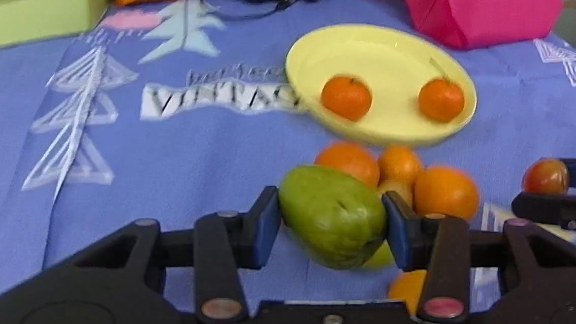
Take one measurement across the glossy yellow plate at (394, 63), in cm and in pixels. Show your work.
Physical span ≈ 17.9 cm
Edge pixels: (286, 65), (475, 106)
Span in pixels = sqrt((475 - 286)^2 + (106 - 65)^2) = 193 px
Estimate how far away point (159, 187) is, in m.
0.229
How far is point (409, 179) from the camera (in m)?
0.246
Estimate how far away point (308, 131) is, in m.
0.300
